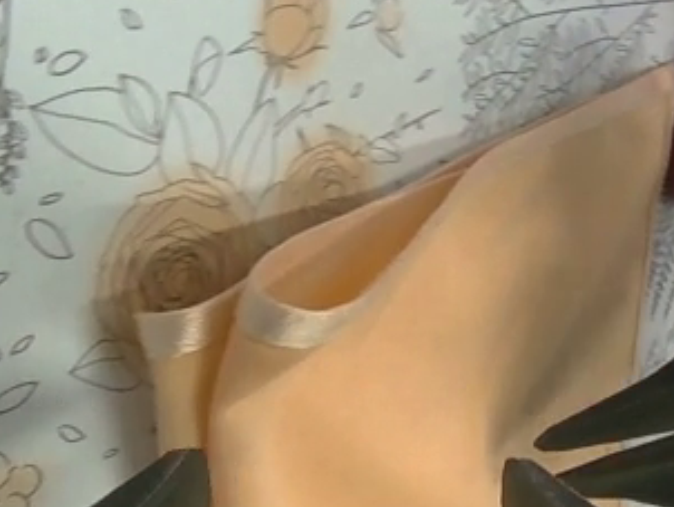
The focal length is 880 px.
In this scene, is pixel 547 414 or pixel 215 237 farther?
pixel 547 414

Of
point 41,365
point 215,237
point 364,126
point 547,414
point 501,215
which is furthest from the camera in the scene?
point 547,414

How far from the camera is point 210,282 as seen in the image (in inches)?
7.03

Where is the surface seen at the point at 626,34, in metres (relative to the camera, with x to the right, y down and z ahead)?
(0.094, -0.070, 0.293)

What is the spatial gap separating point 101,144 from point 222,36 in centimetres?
3.2

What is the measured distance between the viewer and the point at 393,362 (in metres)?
0.23

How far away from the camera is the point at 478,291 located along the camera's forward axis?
0.25 meters

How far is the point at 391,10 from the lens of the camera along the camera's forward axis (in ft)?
0.66

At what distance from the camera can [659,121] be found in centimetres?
31.6

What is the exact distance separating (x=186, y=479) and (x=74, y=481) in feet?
0.14

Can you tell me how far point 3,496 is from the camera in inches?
5.97

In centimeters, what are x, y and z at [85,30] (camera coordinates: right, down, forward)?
(-4.0, -3.5, 14.6)

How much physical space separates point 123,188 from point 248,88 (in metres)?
0.03

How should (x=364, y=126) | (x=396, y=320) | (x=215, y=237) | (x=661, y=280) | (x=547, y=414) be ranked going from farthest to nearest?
1. (x=661, y=280)
2. (x=547, y=414)
3. (x=396, y=320)
4. (x=364, y=126)
5. (x=215, y=237)

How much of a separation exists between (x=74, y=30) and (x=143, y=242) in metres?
0.04

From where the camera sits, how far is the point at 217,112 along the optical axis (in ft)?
0.56

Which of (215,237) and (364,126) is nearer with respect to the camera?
(215,237)

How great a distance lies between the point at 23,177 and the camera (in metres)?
0.14

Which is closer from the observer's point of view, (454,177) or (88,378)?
(88,378)

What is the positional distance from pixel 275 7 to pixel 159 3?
0.091 feet

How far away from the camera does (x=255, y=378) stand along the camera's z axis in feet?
0.58

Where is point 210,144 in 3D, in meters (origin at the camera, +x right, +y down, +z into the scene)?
(-0.024, -0.020, 0.171)
